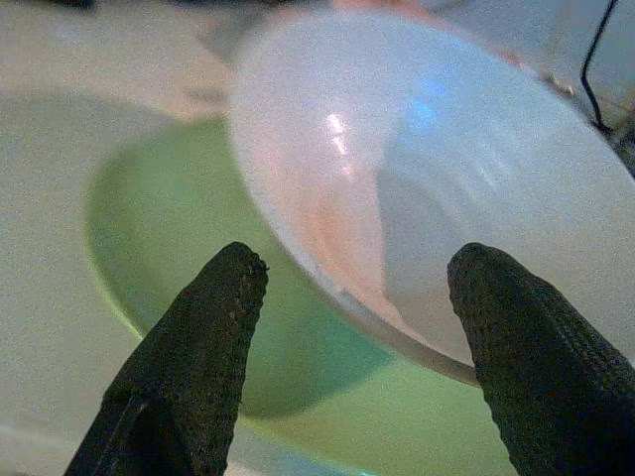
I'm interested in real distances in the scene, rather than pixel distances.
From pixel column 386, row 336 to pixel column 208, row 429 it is 5 centimeters.
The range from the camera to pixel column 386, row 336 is 10 centimeters.
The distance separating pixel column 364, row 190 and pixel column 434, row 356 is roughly 10 centimeters.
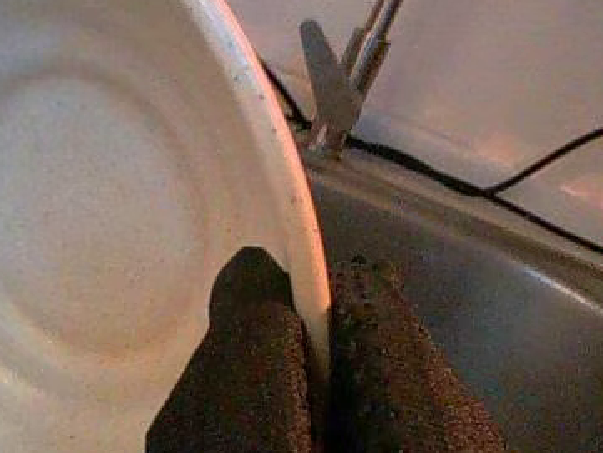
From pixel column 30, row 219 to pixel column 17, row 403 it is 4 centimeters.
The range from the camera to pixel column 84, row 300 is 14 centimeters.
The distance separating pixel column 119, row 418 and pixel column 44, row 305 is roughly 3 centimeters.
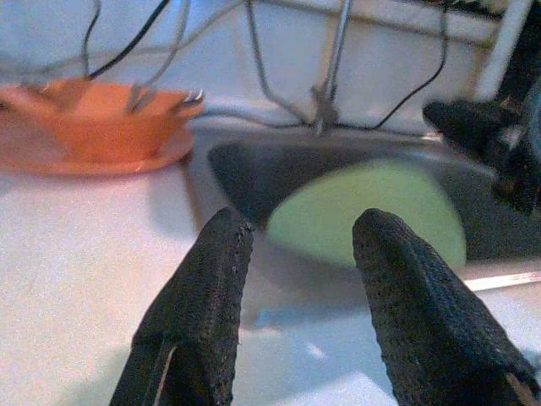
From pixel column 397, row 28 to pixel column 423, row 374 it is 69 centimeters.
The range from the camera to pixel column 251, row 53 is 55 centimeters.
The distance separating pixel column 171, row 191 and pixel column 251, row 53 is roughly 34 centimeters.
